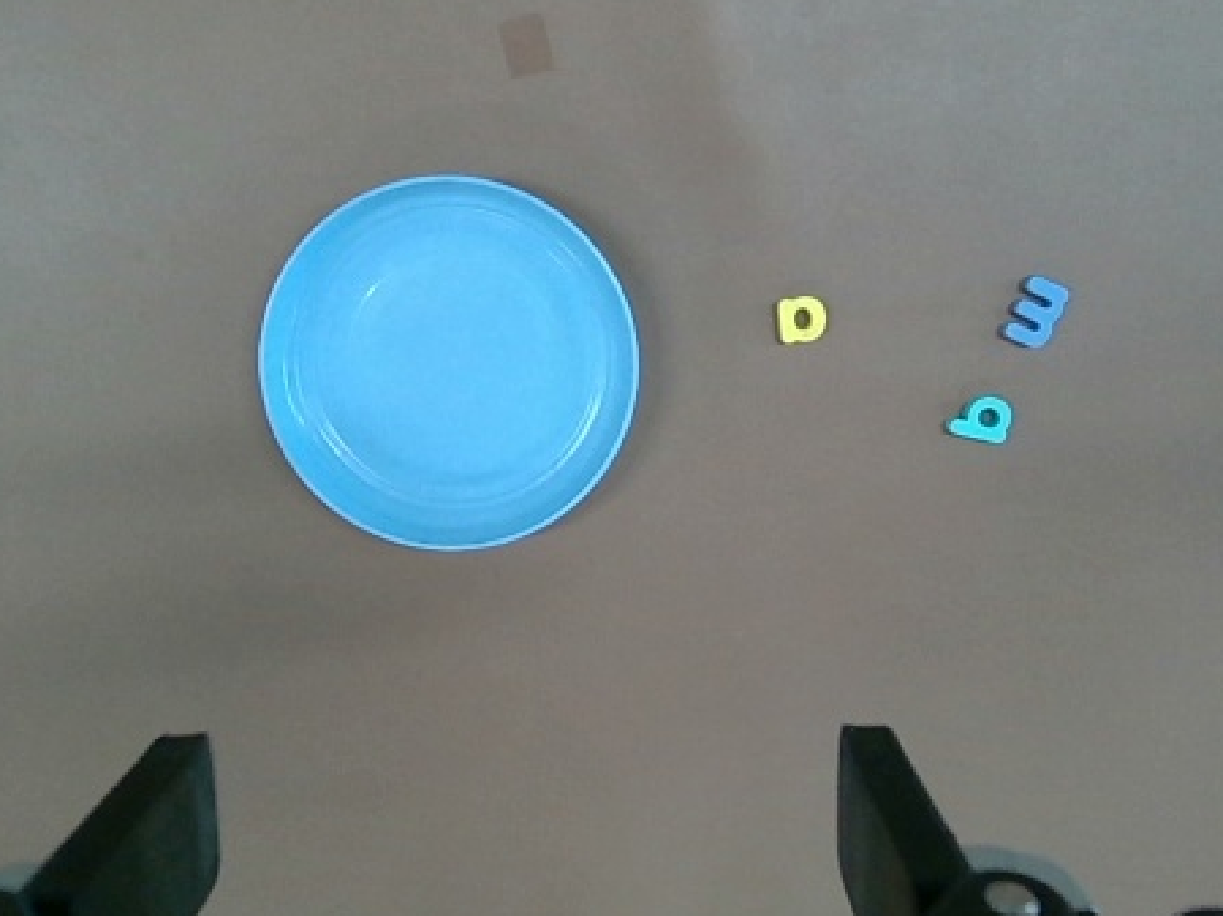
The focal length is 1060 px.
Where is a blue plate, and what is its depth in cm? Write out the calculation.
Position in the image: (447, 351)
Endpoints: (259, 364), (637, 364)
Span in the image = 637 - 259 = 378 px
Real span ≈ 19.7 cm
Depth = focal length × real span / span in the image = 1060 × 19.7 / 378 = 55.2 cm
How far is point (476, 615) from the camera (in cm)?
59.3
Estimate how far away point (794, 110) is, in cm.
55.5
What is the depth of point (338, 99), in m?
0.553
